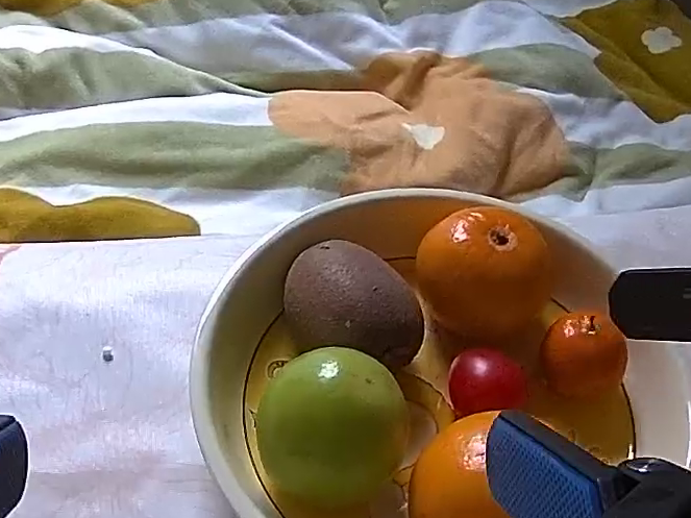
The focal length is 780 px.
What is the Euclidean distance between the white cloth seen at (101, 335) and the green apple seen at (331, 424)?
Answer:
Looks like 0.128 meters.
Planning a pinch grasp on the green apple seen at (331, 424): how wide is it?
Answer:
0.052 meters
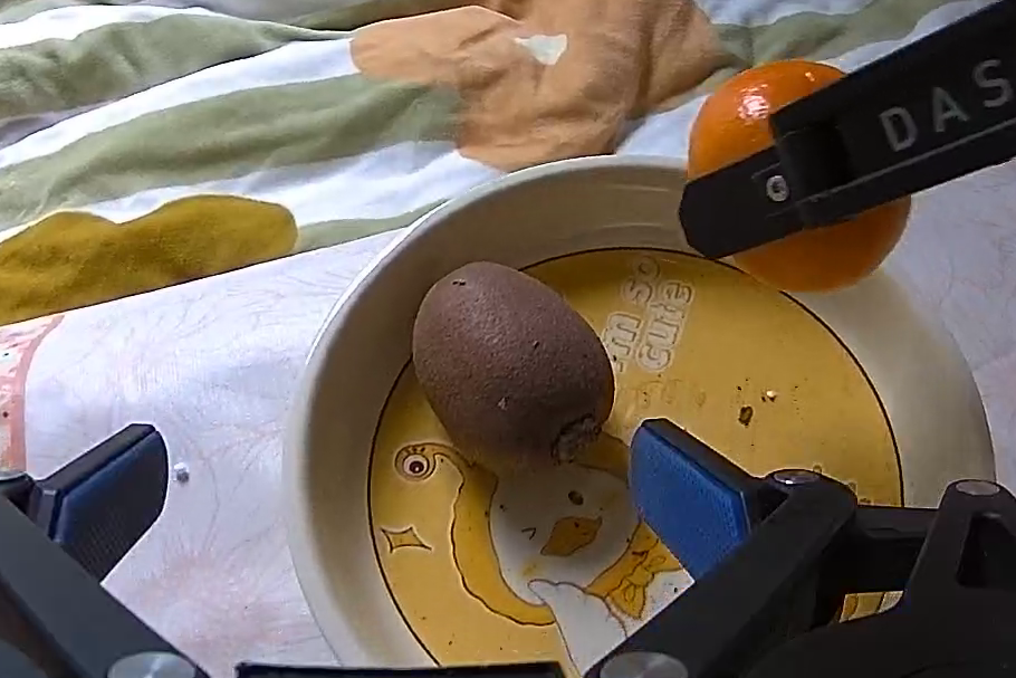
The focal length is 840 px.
What is the Euclidean distance between the cream bowl seen at (942, 354) and the brown kiwi seen at (509, 360)?
Answer:
Looks like 0.135 meters.
Planning a pinch grasp on the brown kiwi seen at (509, 360): how wide is it?
Answer:
0.051 meters
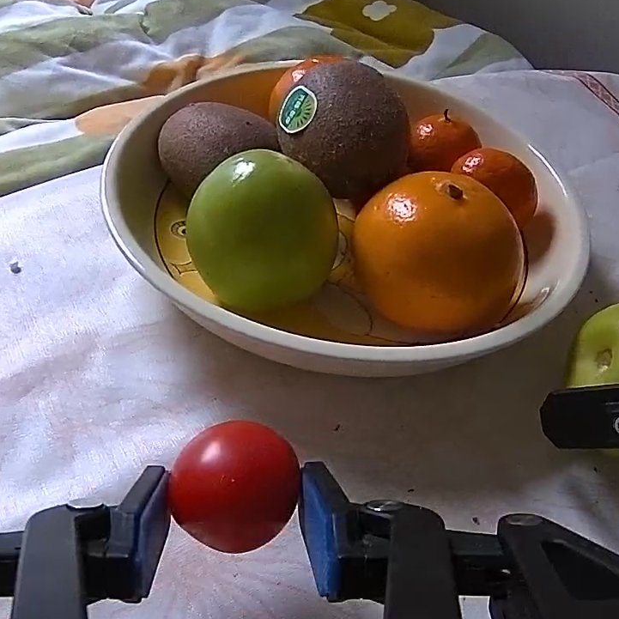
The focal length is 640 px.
What is the Euclidean distance between the green sticker seen at (299, 108) and the bowl seen at (565, 290)?
Answer:
Looks like 0.118 meters.
Planning a pinch grasp on the tomato seen at (234, 485): how wide is it?
Answer:
0.029 meters
